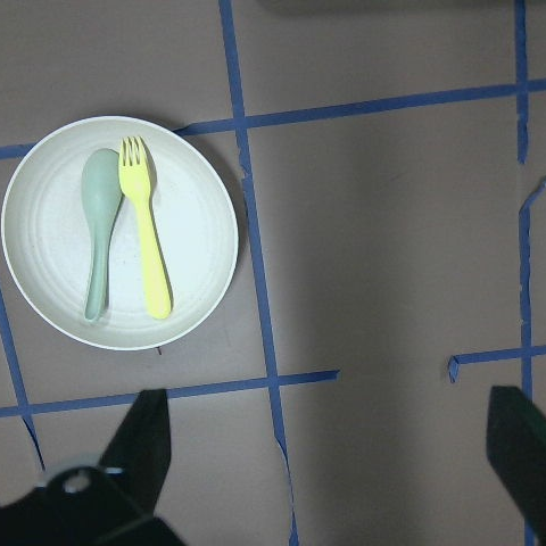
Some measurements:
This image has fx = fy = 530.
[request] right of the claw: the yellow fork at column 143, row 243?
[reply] No.
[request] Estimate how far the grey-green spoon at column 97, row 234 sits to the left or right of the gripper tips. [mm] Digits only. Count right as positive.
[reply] -186
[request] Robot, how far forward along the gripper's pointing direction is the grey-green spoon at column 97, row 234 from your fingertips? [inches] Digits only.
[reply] 12.2
